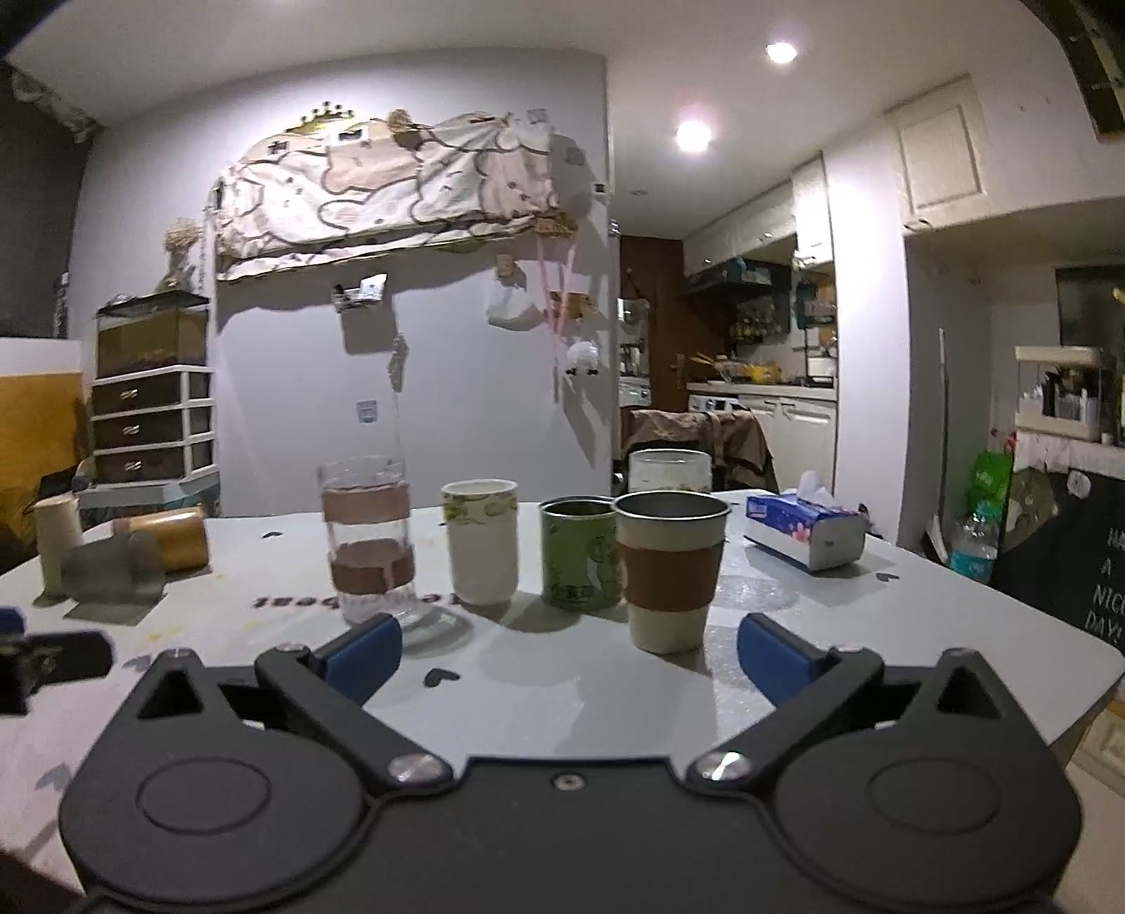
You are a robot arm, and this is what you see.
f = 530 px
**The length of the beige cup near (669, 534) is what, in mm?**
117 mm

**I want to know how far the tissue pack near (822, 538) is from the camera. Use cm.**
47.7 cm

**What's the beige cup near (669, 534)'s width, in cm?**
6.5 cm

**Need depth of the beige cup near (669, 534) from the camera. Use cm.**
32.5 cm

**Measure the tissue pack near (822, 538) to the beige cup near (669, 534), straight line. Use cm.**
24.0 cm

